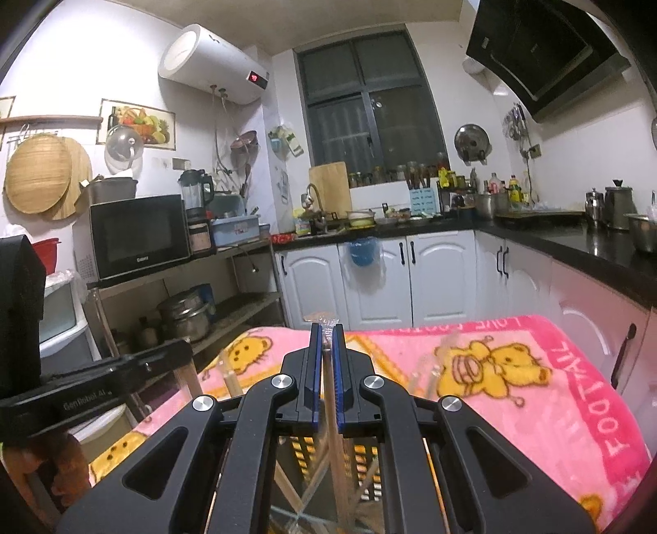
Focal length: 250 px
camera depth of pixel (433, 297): 139.8 centimeters
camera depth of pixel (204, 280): 148.9 centimeters
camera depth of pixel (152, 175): 112.2 centimeters
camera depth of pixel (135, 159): 94.5 centimeters
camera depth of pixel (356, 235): 145.8 centimeters
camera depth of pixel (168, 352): 13.8 centimeters
